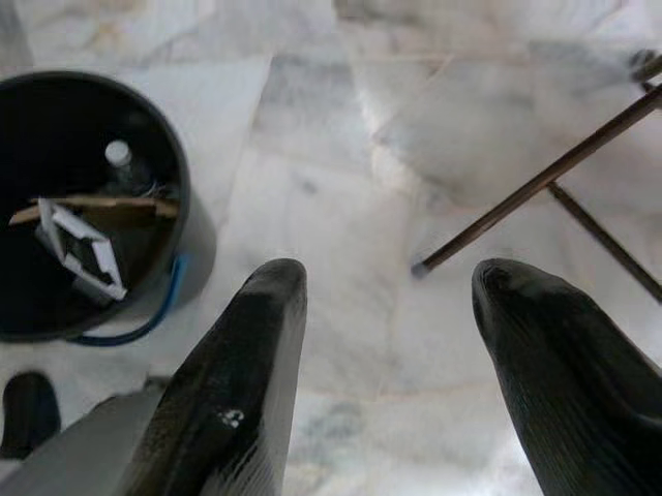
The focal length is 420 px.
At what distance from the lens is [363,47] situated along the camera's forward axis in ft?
2.518

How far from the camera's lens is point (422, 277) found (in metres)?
0.699

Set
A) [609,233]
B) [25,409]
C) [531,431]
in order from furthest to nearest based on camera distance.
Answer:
[609,233]
[25,409]
[531,431]

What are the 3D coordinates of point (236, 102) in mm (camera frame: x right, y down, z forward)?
(-166, -248, 741)

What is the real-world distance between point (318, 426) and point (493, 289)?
0.633m

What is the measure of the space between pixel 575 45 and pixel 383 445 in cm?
82.9

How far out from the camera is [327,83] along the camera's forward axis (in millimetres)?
752

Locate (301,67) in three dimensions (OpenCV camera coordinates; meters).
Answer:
(-0.053, -0.316, 0.755)

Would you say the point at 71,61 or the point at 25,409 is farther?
the point at 71,61

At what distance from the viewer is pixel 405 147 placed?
742 millimetres

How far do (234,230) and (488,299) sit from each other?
64.3 cm

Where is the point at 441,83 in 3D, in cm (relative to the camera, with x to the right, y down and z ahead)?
(20.4, -29.8, 77.9)

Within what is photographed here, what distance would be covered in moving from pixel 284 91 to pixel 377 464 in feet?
2.090

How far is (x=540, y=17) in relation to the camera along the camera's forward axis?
831 millimetres

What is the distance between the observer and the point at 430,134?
75.4 cm

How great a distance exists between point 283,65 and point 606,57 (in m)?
0.631

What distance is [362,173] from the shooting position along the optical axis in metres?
0.727

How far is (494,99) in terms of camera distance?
2.609ft

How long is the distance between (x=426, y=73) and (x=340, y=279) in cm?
41.4

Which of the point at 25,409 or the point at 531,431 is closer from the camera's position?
the point at 531,431

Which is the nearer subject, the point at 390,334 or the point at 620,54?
the point at 390,334

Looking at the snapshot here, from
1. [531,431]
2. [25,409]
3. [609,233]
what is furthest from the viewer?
[609,233]

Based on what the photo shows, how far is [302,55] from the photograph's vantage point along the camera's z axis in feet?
2.490
